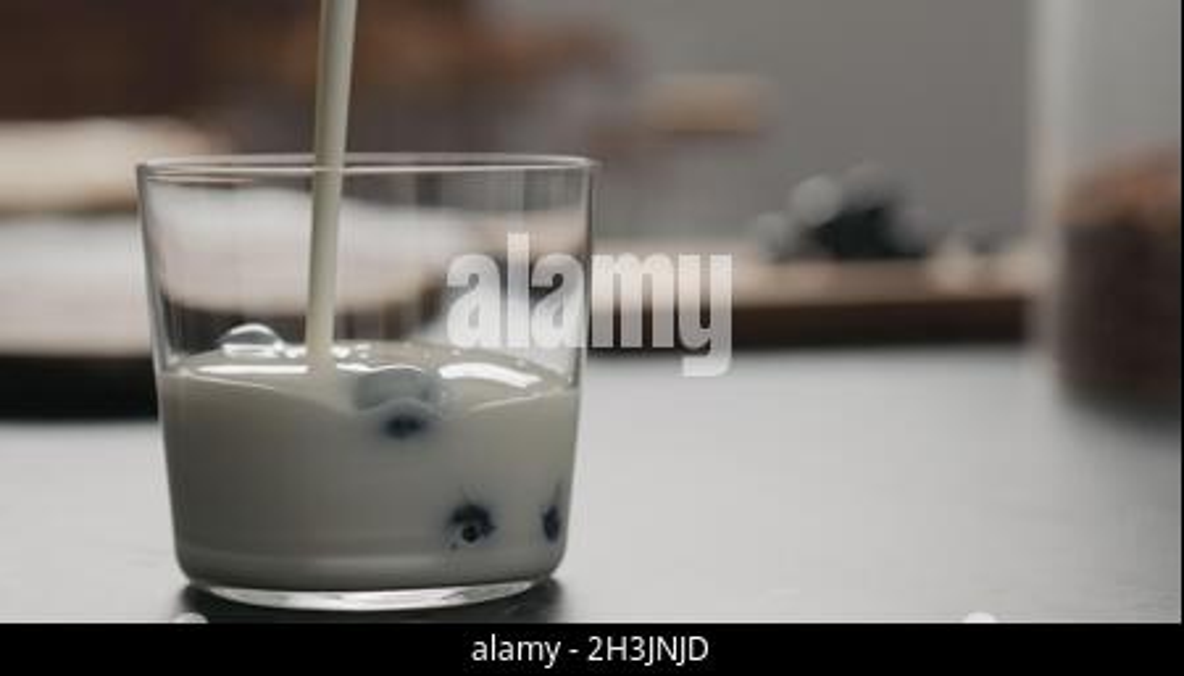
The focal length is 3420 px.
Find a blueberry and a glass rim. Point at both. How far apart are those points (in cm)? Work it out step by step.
Blueberry: pixel (401, 401), depth ≈ 62.2 cm
Glass rim: pixel (359, 164), depth ≈ 65.7 cm
Offset across the image ≈ 4.6 cm
Depth offset = 65.7 - 62.2 = 3.5 cm
Distance = sqrt(offset across the image^2 + depth offset^2) = sqrt(4.6^2 + 3.5^2) = 5.8 cm
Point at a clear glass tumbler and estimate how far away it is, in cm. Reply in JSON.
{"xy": [388, 387], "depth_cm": 62.2}
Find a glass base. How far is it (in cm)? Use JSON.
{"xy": [372, 598], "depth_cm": 62.1}
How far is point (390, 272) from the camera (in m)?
0.637
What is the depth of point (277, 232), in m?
0.639
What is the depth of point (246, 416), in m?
0.624
